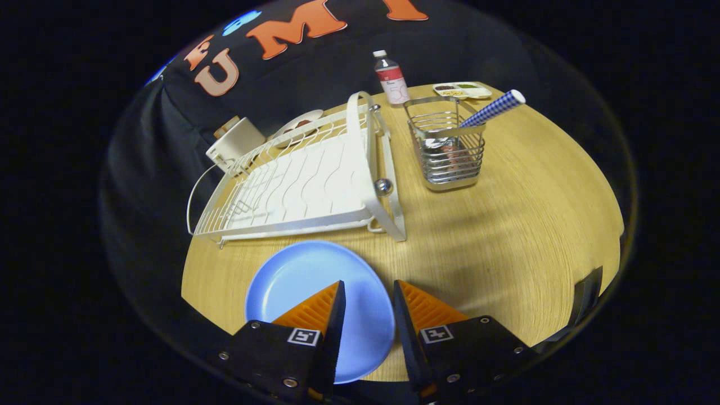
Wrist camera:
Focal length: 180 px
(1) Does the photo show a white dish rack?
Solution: yes
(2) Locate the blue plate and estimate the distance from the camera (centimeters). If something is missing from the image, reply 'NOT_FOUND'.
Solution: 303,281, 18.6 cm
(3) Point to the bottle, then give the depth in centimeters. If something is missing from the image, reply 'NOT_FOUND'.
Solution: 392,79, 30.1 cm
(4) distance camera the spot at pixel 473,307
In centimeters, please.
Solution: approximately 12.1 cm
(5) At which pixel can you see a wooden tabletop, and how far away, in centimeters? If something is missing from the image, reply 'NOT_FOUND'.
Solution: 505,225, 15.1 cm
